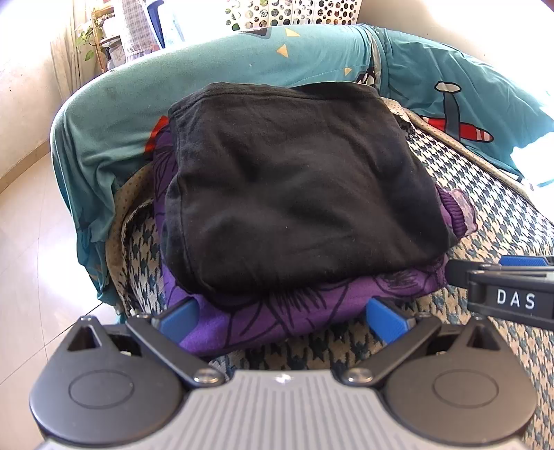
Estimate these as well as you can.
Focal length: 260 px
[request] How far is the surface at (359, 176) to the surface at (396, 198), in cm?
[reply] 3.6
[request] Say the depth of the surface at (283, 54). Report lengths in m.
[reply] 0.298
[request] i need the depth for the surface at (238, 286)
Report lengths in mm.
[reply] 142
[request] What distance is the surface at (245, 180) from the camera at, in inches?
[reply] 6.8
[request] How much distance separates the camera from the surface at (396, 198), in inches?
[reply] 7.5
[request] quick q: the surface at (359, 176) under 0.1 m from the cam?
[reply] No
